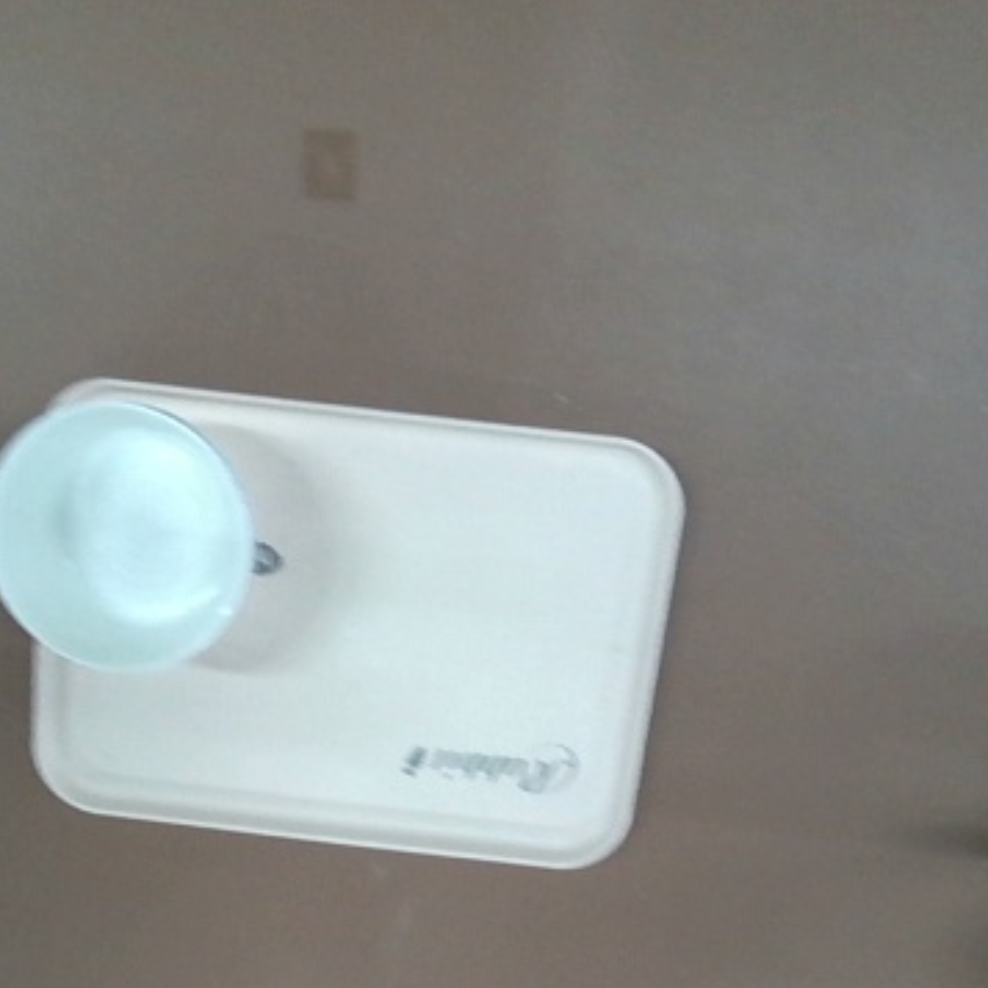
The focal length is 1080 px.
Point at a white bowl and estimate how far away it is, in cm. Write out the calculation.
Pixel: (117, 538)
Opposite edges: (116, 399), (116, 668)
Apparent size = 668 - 399 = 269 px
Actual size: about 12.4 cm
Depth = focal length * actual size / apparent size = 1080 * 12.4 / 269 = 49.8 cm
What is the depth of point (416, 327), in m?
0.504
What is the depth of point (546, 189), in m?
0.487
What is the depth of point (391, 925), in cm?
58.1
